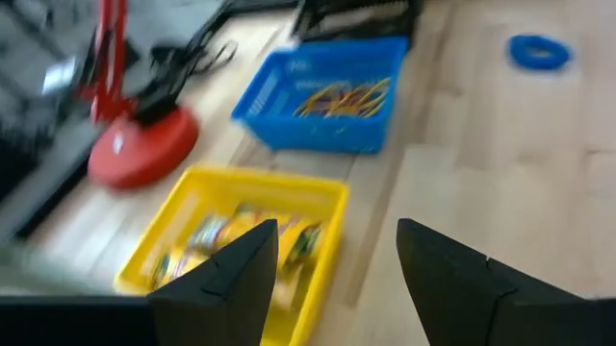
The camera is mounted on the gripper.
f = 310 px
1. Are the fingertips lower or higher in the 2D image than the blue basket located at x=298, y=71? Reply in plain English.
The fingertips are lower in the 2D image.
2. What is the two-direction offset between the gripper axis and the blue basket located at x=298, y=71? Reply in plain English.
I'd say 0.025 m to the left and 0.046 m up.
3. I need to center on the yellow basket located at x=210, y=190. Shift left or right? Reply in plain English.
For the yellow basket located at x=210, y=190, it's left.
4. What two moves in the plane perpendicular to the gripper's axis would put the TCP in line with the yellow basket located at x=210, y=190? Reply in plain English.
The sideways and vertical offset from the gripper's axis to the yellow basket located at x=210, y=190 is 0.103 m to the left and 0.055 m down.
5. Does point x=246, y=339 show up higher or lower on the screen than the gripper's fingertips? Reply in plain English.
In the 2D image, point x=246, y=339 appears lower than the gripper's fingertips.
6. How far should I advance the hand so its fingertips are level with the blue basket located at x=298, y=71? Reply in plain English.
Looks like 0.285 m.
